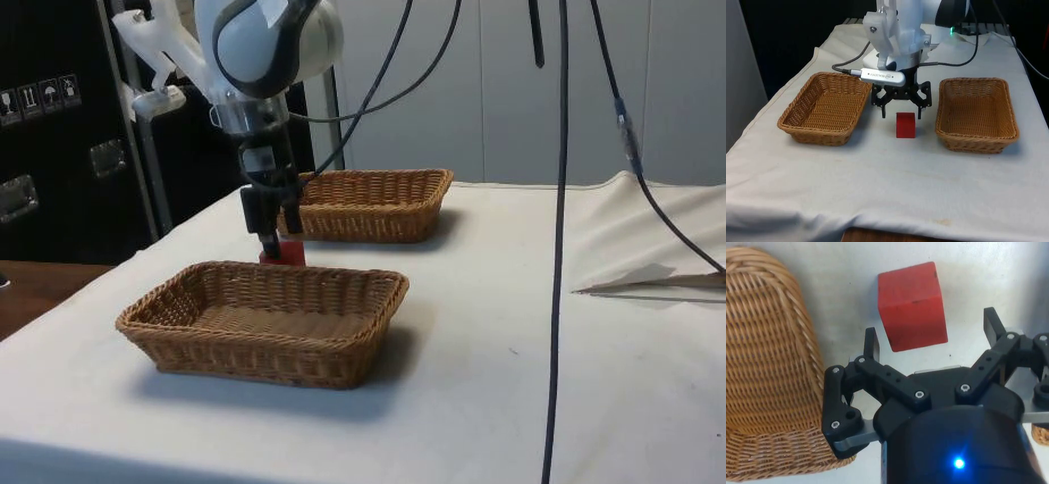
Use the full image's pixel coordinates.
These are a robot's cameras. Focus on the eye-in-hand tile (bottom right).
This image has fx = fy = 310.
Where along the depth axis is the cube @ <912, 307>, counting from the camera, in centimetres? 23.4 centimetres
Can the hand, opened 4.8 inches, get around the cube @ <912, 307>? yes
